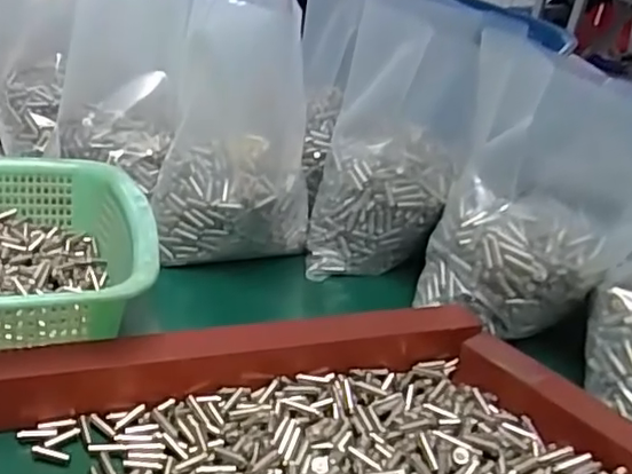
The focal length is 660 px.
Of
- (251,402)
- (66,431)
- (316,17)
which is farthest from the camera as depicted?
(316,17)

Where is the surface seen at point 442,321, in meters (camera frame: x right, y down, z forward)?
(0.083, 0.056, 0.464)

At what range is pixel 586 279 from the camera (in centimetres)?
46.4

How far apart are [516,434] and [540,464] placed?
0.020m

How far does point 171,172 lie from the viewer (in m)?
0.524

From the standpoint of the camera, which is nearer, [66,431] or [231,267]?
[66,431]

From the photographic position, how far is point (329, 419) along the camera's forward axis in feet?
1.289

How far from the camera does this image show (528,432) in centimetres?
40.6

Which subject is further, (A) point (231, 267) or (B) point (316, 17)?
(B) point (316, 17)

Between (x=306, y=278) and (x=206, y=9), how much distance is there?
236 mm

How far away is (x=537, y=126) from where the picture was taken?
0.463 metres

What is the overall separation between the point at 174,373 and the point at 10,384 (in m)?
0.092

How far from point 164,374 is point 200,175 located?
0.635 ft

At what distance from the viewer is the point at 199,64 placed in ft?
1.847

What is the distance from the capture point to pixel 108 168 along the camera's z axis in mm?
526

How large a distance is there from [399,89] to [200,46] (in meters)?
0.169

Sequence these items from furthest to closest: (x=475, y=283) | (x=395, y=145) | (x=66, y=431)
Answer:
(x=395, y=145), (x=475, y=283), (x=66, y=431)

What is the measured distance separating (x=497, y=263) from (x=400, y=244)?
0.100 m

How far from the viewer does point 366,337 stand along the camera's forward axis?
1.426ft

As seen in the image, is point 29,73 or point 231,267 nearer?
point 231,267

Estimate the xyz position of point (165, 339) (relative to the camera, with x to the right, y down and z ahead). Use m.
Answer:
(-0.091, 0.062, 0.389)

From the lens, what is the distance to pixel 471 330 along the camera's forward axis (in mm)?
460

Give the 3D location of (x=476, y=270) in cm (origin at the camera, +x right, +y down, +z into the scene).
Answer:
(11.0, 2.3, 48.6)
